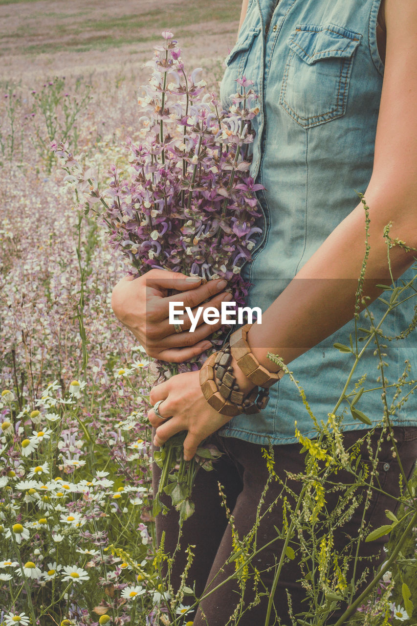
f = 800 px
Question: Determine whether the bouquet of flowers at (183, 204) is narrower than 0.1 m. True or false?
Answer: False.

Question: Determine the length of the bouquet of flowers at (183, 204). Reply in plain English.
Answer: My estimate is 0.623 m.

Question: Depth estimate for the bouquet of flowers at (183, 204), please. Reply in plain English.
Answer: About 1.041 m.

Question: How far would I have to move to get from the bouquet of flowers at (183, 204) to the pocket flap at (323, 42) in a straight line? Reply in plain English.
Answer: Just about 0.263 m.

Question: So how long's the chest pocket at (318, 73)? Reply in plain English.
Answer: Looks like 0.126 m.

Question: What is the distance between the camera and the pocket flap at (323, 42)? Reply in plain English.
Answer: Maybe 0.948 m.

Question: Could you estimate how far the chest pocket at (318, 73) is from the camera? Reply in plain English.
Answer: Looks like 0.951 m.

